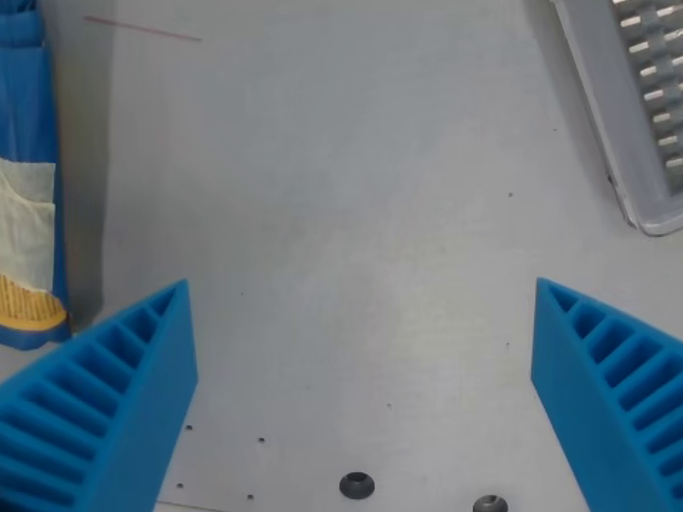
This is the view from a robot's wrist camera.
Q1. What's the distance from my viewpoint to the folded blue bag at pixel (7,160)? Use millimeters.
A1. I'd estimate 333 mm.

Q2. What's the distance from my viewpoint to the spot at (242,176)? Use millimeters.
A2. I'd estimate 368 mm.

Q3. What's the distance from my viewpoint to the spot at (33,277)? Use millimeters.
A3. I'd estimate 356 mm.

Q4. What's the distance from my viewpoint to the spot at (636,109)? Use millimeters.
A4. I'd estimate 339 mm.

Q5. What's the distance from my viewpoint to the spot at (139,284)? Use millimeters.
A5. I'd estimate 390 mm.

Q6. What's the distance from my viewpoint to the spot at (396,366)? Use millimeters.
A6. I'd estimate 404 mm.

